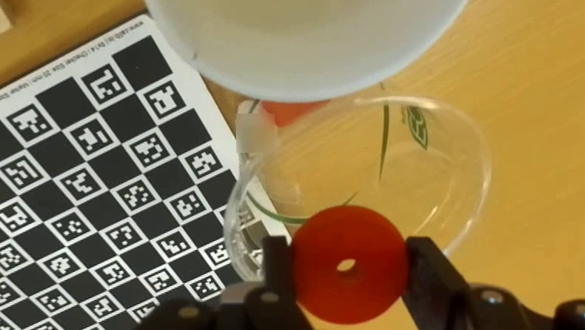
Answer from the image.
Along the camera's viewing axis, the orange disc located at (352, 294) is 165 mm out.
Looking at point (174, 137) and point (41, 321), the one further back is point (41, 321).
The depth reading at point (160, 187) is 279 mm.
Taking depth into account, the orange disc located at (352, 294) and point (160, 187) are 146 mm apart.
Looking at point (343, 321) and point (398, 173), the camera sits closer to point (343, 321).
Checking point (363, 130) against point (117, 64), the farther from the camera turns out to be point (363, 130).
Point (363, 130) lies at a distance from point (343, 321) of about 147 mm.
